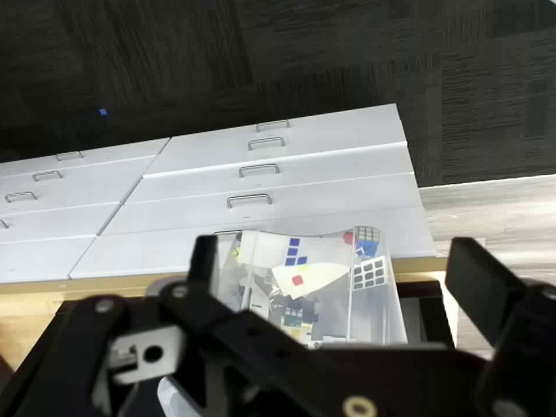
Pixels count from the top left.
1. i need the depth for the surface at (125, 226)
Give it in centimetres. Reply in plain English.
The surface at (125, 226) is at a depth of 107.0 centimetres.
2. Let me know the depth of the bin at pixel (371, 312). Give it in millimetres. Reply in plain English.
Relative to the camera, the bin at pixel (371, 312) sits at a depth of 602 millimetres.
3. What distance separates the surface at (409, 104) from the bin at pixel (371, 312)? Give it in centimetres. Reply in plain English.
In the real scene, the surface at (409, 104) and the bin at pixel (371, 312) are separated by 100.8 centimetres, point to point.
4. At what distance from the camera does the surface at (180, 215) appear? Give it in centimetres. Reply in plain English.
The surface at (180, 215) appears at a camera distance of 106.0 centimetres.
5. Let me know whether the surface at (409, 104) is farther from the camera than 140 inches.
No.
